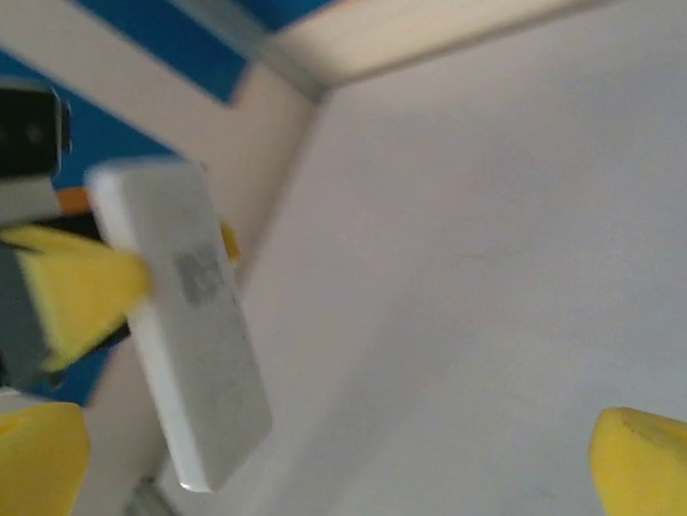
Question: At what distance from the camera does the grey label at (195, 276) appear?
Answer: 7.8in

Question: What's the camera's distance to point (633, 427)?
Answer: 3.3in

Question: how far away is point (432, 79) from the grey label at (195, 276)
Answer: 22.9in

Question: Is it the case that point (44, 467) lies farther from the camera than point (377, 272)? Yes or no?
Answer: no

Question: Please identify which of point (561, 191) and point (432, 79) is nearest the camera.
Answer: point (561, 191)

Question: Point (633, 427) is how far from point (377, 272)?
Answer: 20.4in

